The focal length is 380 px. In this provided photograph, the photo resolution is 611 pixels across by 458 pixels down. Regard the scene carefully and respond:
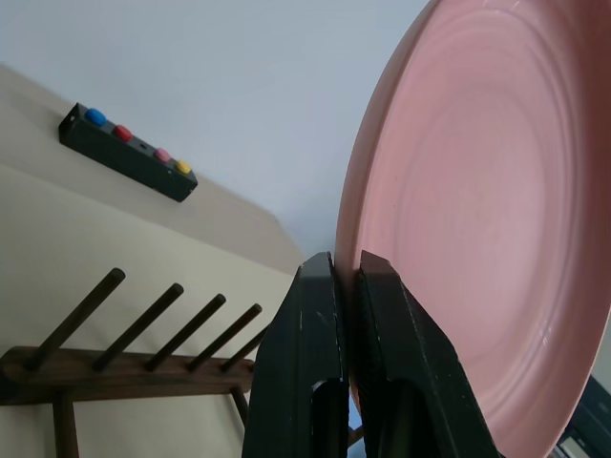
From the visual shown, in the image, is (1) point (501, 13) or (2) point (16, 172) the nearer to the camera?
(1) point (501, 13)

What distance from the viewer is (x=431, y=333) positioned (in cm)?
6.9

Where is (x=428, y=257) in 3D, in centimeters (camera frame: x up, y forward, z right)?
(-0.9, 13.8, 4.4)

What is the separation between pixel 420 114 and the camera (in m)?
0.12

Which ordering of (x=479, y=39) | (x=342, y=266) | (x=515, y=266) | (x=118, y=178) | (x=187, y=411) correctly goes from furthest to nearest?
(x=118, y=178), (x=187, y=411), (x=515, y=266), (x=479, y=39), (x=342, y=266)

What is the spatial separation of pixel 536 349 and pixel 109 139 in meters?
0.46

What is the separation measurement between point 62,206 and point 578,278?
39.6cm

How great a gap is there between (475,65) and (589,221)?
0.424 ft

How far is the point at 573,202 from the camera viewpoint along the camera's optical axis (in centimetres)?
20.3

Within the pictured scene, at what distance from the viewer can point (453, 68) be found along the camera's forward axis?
13.0 cm

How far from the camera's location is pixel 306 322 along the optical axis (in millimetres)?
69

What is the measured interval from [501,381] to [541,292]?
0.177ft

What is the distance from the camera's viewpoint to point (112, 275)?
18.3cm

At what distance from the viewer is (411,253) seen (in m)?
0.13

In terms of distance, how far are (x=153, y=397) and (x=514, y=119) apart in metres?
0.27

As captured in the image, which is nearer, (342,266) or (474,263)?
(342,266)

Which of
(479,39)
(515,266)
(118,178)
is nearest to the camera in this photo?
(479,39)

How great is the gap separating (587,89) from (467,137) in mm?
88

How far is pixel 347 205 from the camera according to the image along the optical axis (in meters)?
0.09

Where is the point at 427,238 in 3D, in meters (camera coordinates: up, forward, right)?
(-0.002, 0.136, 0.043)

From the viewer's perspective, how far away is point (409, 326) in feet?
0.23

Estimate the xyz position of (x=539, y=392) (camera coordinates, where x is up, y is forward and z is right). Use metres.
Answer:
(-0.079, 0.187, 0.116)

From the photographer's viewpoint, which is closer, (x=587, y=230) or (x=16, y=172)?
(x=587, y=230)
